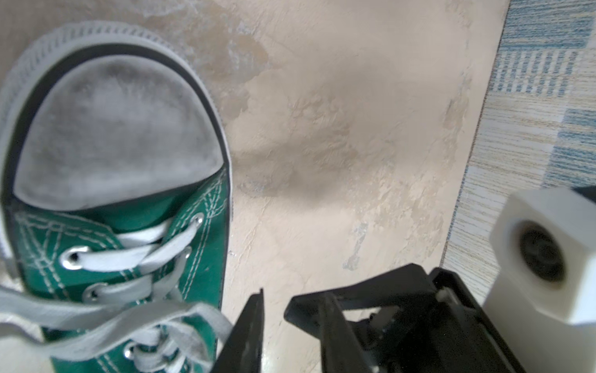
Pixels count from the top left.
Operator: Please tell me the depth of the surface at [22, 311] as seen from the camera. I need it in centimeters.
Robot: Relative to the camera, the surface at [22, 311] sits at a depth of 9 cm.
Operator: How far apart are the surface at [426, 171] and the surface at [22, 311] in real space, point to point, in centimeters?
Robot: The direct distance between the surface at [426, 171] and the surface at [22, 311] works out to 40 cm.
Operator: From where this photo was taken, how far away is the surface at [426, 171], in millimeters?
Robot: The surface at [426, 171] sits 374 mm from the camera.
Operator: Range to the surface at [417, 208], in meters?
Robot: The range from the camera to the surface at [417, 208] is 0.39 m.
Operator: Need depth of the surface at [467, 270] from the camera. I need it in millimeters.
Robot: The distance from the camera to the surface at [467, 270] is 571 mm.
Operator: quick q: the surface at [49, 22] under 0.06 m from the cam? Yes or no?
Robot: no
